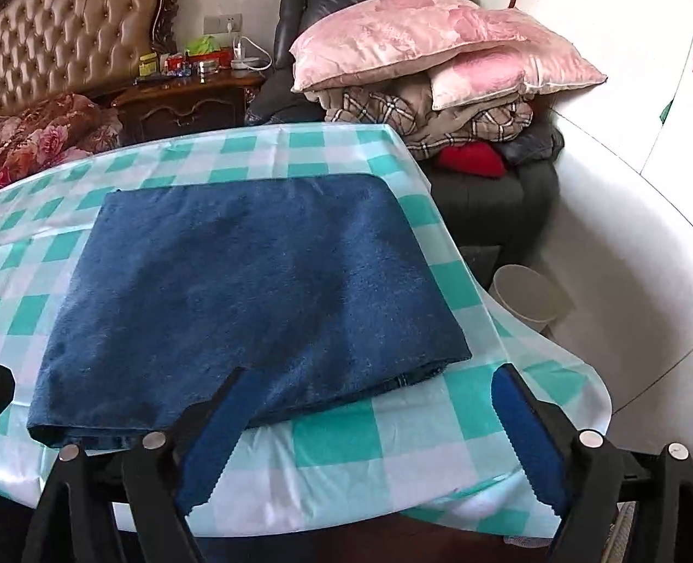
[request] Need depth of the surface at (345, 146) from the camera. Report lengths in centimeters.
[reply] around 50 centimeters
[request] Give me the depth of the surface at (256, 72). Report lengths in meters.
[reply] around 1.04 meters
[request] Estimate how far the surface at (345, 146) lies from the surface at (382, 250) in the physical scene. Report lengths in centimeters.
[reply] around 30 centimeters
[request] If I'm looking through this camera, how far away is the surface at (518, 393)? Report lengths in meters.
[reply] around 0.09 meters
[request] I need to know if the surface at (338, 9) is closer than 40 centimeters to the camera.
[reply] no
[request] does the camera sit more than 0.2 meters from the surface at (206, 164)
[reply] yes
